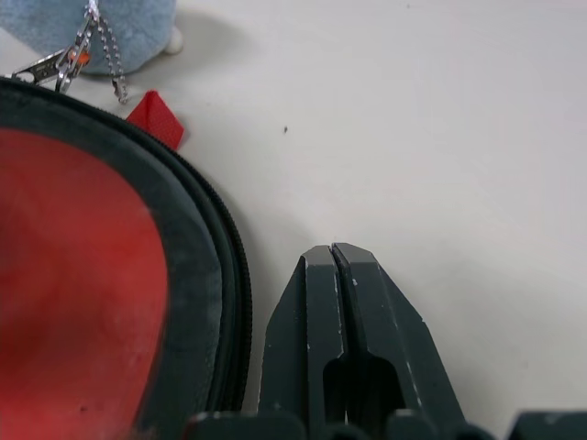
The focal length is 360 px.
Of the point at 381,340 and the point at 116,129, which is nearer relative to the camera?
the point at 381,340

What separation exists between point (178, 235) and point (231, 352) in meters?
0.039

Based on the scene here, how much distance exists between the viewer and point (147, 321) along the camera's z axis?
9.5 centimetres

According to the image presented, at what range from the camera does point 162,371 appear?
0.279 ft

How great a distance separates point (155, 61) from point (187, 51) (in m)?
0.020

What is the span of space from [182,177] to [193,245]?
0.089ft

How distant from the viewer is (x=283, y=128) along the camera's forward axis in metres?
0.175

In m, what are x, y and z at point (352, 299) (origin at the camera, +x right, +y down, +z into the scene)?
(0.012, 0.015, 0.070)

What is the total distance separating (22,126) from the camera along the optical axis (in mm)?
128

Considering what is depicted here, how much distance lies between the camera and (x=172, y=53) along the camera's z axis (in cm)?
19.5

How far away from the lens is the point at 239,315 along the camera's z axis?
0.096m

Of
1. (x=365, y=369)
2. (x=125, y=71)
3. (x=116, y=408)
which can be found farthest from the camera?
(x=125, y=71)

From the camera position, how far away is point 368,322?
2.54 inches

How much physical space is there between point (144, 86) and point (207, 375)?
0.505 feet

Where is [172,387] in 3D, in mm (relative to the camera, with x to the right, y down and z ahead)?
(-27, 39, 82)

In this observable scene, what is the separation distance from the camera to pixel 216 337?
8.8cm

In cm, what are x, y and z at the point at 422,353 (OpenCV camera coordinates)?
(2.3, 2.3, 6.2)

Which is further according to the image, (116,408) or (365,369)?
(116,408)

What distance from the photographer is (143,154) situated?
12.3cm

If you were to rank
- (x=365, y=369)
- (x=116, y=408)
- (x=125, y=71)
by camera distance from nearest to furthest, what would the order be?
(x=365, y=369)
(x=116, y=408)
(x=125, y=71)

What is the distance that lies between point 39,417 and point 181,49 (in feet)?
0.599

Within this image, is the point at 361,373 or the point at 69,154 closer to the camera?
the point at 361,373

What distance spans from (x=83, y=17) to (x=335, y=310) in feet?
0.506
